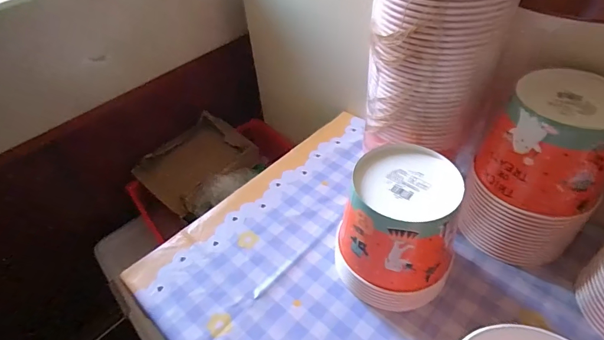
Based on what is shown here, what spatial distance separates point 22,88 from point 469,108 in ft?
2.722

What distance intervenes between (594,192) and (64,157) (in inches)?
40.47

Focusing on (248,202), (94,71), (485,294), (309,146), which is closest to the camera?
(485,294)

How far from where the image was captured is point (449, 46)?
0.462 meters

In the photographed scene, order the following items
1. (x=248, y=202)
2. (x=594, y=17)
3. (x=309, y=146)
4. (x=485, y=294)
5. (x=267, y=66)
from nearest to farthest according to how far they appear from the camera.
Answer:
(x=594, y=17)
(x=485, y=294)
(x=248, y=202)
(x=309, y=146)
(x=267, y=66)

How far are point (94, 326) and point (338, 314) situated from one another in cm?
101.0

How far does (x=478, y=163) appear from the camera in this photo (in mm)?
559

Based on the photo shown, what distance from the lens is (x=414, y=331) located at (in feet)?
1.698

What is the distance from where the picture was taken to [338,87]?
49.67 inches

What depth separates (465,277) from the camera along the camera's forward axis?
0.565 metres

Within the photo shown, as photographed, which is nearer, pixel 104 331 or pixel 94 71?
pixel 94 71

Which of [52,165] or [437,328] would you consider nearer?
[437,328]

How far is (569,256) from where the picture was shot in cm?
58.7

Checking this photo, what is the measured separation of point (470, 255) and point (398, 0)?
0.389 m

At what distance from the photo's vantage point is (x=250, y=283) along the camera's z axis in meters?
0.583

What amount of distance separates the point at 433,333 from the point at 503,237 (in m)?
0.178

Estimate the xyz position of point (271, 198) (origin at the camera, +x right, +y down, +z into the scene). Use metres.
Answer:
(-0.058, 0.054, 0.705)

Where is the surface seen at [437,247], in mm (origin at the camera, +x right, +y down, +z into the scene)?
(163, 94, 459)

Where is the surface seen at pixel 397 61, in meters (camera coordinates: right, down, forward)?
(0.124, -0.142, 0.495)

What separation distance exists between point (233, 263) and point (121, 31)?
0.676 meters

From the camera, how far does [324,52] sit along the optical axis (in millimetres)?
1201

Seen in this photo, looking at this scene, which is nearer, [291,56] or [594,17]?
[594,17]

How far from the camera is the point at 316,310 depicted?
542 millimetres
